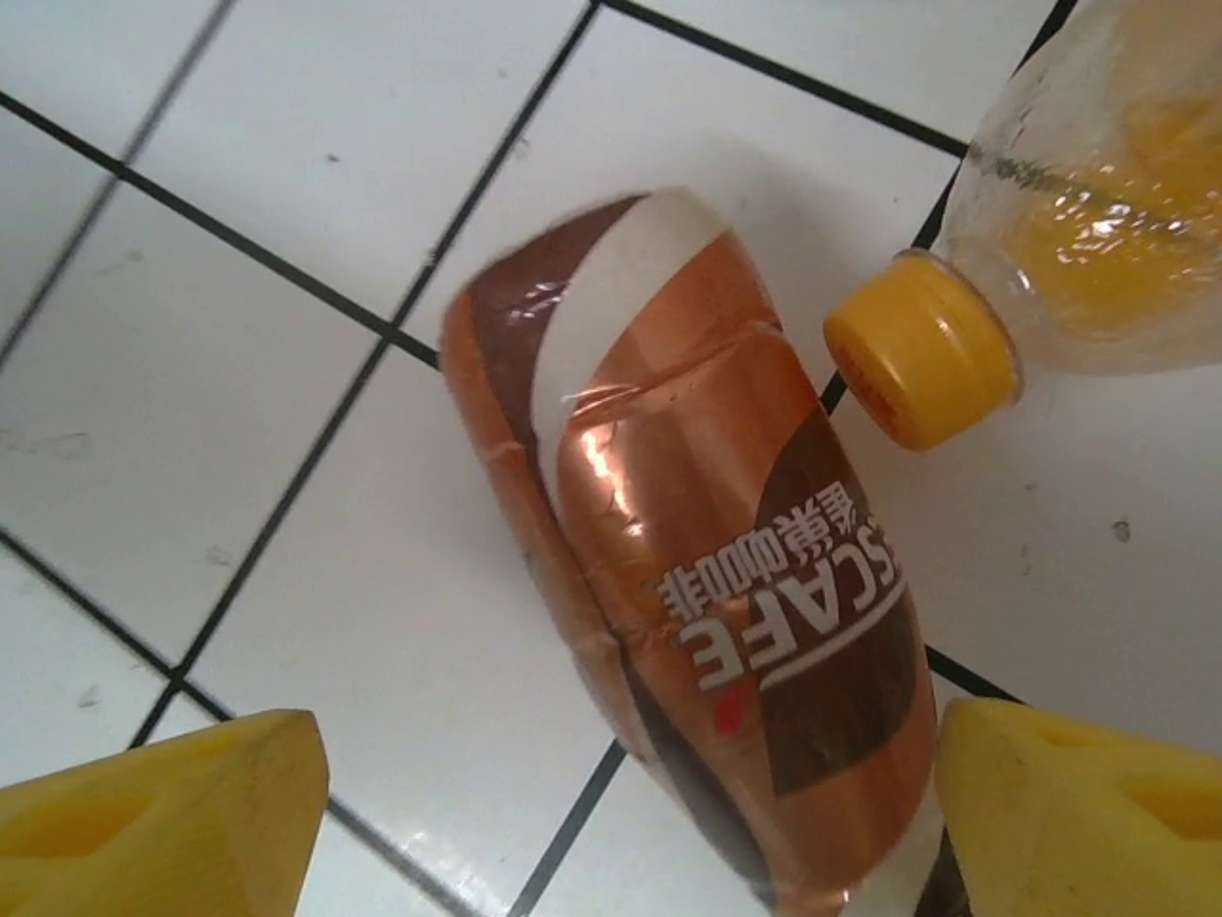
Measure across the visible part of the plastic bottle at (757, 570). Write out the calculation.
Real span ≈ 5.2 cm
Endpoints: (576, 657), (871, 516)
Span in pixels = √((871 − 576)² + (657 − 516)²) = 327 px
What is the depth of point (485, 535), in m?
0.17
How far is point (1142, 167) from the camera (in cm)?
11.6
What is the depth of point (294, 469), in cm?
18.6
